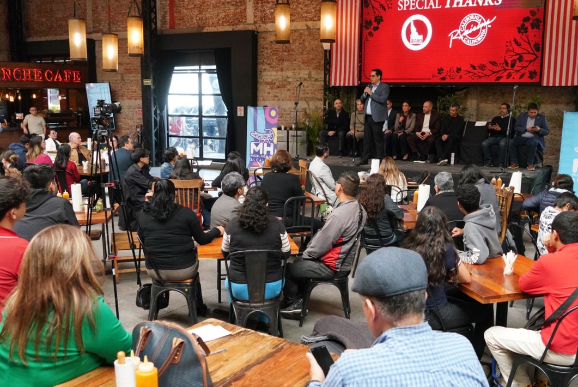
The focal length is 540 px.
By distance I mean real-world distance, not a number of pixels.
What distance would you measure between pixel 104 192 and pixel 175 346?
4.11 m

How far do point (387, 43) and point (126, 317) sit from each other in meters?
7.99

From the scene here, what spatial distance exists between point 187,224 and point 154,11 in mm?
11314

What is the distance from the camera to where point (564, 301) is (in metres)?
2.89

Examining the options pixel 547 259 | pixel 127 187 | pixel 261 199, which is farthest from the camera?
pixel 127 187

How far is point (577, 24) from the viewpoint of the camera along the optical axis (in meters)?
9.13

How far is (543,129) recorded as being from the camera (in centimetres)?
919

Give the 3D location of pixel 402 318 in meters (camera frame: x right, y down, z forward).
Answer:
(0.32, 0.35, 1.49)

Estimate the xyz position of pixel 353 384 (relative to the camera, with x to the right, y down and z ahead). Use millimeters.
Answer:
(167, 489, 1372)

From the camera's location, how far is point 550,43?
30.6 ft

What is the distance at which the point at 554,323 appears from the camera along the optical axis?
9.56 ft

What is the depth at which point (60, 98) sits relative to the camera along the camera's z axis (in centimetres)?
1630

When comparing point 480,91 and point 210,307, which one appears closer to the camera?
point 210,307

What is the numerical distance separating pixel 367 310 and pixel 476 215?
2514 millimetres

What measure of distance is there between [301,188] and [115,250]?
6.37 ft

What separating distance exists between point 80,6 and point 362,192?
1321 cm

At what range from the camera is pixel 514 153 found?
31.5 feet

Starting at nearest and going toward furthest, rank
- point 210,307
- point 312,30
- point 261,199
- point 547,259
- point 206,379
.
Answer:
point 206,379 < point 547,259 < point 261,199 < point 210,307 < point 312,30

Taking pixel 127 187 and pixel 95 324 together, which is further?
pixel 127 187

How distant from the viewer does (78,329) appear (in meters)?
1.89

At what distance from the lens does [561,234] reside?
3.03 m

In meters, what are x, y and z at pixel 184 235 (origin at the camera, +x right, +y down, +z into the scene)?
(-0.78, 0.31, 4.13)

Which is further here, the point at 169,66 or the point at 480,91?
the point at 169,66
